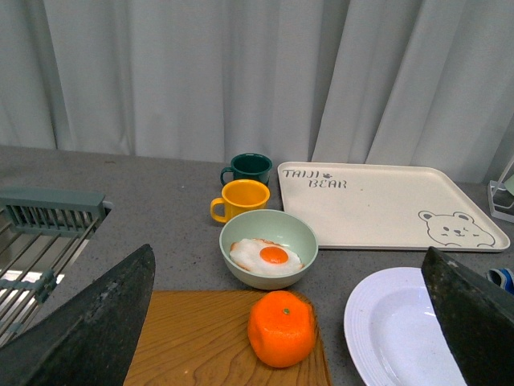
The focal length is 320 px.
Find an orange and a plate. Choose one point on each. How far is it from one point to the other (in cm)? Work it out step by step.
Orange: pixel (282, 328), depth ≈ 31.5 cm
Plate: pixel (393, 330), depth ≈ 39.0 cm
Gap in the image plane ≈ 14.7 cm
Depth gap = 39.0 − 31.5 = 7.5 cm
Total distance = √(gap in the image plane² + depth gap²) = √(14.7² + 7.5²) = 16.5 cm
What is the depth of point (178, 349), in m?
0.346
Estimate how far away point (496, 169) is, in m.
0.708
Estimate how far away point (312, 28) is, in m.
0.563
